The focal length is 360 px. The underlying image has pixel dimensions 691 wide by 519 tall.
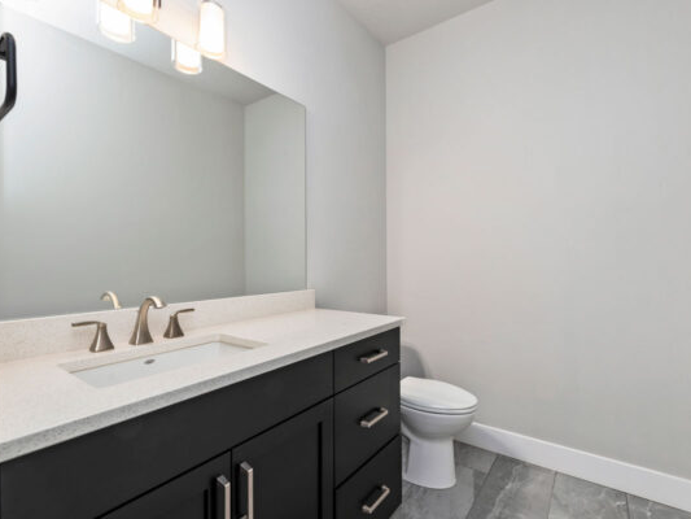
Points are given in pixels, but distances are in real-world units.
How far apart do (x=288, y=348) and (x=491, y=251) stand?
4.86 ft

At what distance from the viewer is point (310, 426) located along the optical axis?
1083mm

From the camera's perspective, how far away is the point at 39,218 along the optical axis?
41.5 inches

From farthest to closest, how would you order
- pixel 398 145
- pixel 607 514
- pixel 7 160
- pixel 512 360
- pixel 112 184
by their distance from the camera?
pixel 398 145
pixel 512 360
pixel 607 514
pixel 112 184
pixel 7 160

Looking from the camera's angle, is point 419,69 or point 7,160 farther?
point 419,69

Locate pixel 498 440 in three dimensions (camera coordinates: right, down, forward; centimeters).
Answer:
(89, 105, 207)

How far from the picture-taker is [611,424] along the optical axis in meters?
1.75

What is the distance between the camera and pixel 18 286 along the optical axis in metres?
1.02

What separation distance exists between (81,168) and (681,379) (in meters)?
2.50

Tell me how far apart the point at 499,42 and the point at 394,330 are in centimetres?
177

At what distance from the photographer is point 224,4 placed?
4.94ft

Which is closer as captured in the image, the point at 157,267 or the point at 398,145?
the point at 157,267

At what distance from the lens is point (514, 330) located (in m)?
2.02

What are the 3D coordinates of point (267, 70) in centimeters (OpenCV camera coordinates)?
(-36, -87, 170)

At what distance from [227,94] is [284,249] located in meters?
0.72

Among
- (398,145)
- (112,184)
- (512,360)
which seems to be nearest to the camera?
(112,184)

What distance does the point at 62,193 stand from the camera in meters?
1.10

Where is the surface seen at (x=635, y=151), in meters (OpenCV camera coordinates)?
(1.38, -0.52, 1.67)

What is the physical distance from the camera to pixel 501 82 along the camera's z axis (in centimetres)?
205

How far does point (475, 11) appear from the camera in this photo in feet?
7.02

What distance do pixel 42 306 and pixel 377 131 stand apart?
203 cm

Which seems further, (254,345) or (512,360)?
(512,360)

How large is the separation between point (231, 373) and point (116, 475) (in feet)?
0.87
